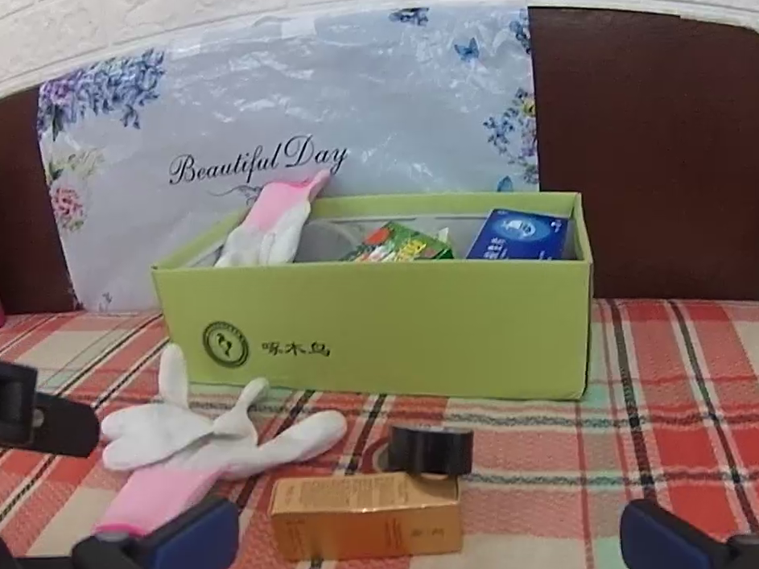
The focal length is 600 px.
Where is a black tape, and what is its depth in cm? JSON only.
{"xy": [445, 453], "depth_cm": 25.7}
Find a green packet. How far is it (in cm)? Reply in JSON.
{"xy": [391, 242], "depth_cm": 38.8}
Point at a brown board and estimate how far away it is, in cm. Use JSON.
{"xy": [655, 112], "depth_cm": 43.0}
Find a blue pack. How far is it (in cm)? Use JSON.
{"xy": [512, 235], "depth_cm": 39.1}
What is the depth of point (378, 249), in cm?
38.6
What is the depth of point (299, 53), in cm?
44.5
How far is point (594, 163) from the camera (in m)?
0.456
